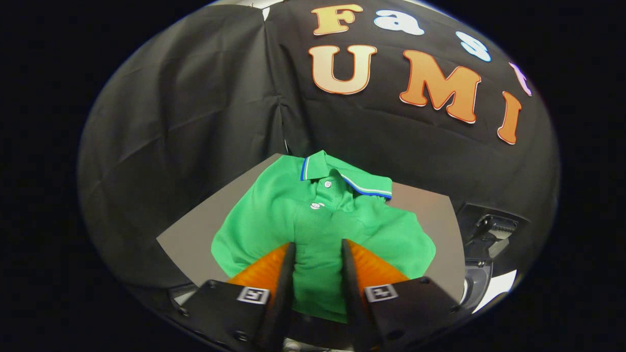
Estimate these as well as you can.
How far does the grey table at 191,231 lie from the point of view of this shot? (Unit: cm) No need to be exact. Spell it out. Eighteen centimetres.
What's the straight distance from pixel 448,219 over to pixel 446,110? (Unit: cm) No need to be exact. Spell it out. Sixty-six centimetres.
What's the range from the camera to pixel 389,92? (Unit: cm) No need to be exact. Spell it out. Sixty-three centimetres.
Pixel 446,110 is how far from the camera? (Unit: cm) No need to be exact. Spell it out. Fifty-one centimetres.
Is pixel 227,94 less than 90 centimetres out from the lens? Yes.
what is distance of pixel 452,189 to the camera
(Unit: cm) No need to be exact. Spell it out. Sixty-eight centimetres.
